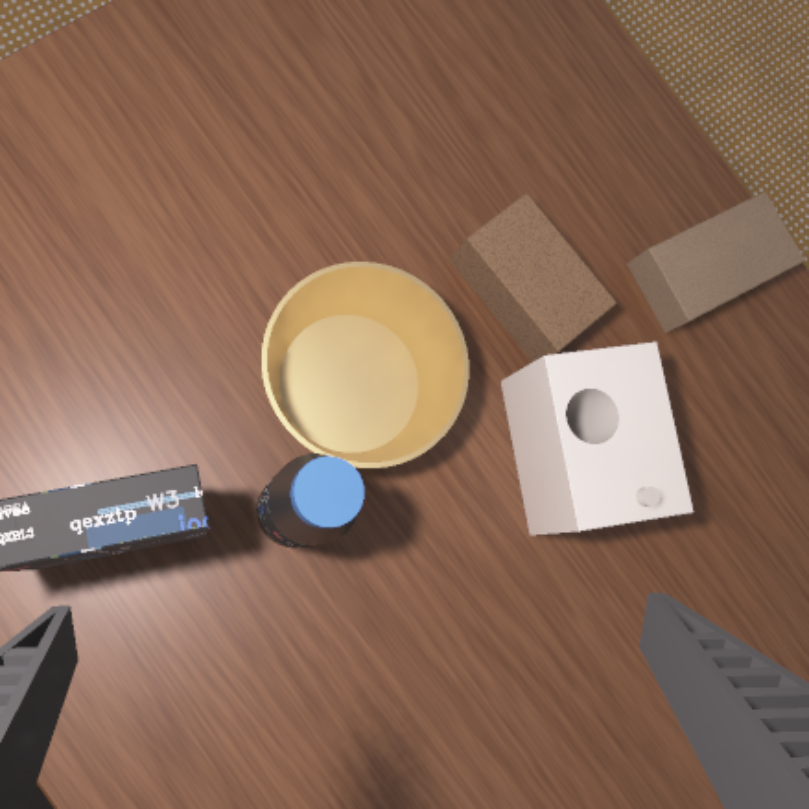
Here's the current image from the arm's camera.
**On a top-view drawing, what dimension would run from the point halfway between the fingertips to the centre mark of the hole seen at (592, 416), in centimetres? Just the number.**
19.7

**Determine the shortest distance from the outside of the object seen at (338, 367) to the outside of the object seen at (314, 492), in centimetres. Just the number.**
0.4

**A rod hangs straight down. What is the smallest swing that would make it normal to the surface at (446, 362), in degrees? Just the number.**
77

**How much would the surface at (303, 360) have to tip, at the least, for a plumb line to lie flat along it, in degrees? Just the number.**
90

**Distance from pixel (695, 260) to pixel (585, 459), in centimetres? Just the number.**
16.7

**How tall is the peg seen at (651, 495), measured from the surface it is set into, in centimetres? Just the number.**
0.6

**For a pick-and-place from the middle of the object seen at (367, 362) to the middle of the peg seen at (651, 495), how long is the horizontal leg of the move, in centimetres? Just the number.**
16.3

